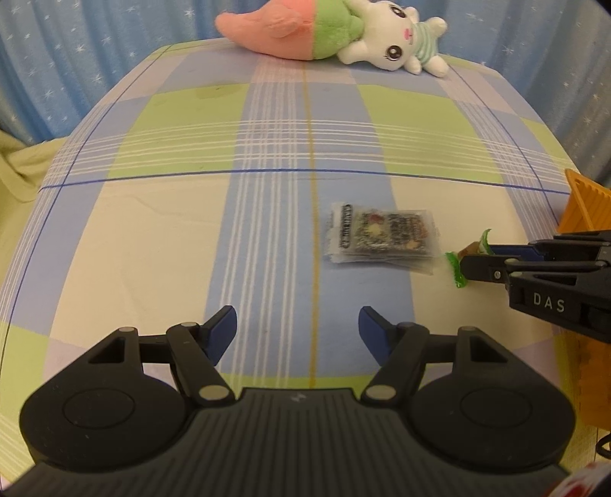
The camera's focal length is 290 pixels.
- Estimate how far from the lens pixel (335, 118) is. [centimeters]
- 30.0 centimeters
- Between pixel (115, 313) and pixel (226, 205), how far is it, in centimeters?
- 13.0 centimeters
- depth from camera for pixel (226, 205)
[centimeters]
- 23.6 centimeters
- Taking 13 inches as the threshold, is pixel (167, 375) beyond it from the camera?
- no
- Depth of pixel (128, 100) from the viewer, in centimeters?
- 34.6 centimeters
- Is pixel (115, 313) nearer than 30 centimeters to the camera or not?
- yes
